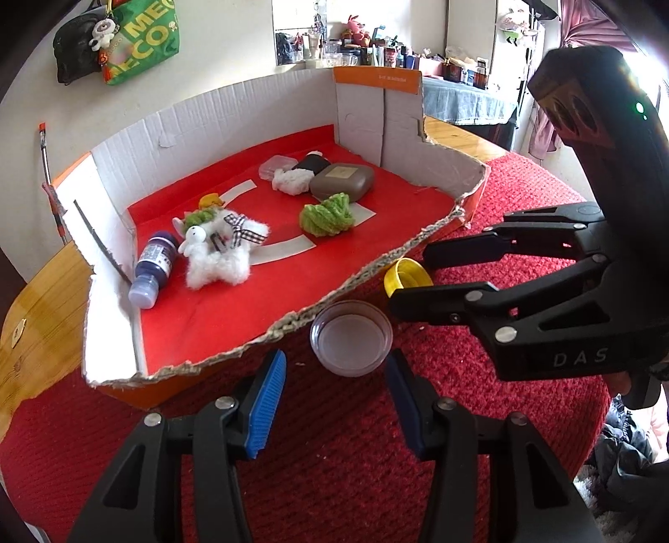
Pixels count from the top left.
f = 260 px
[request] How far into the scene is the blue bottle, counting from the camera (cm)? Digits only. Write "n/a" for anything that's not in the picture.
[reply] 14.4
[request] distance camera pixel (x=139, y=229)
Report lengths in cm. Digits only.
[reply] 20.5
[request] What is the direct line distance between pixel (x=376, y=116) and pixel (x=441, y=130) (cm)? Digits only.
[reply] 26.1
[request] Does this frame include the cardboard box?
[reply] Yes
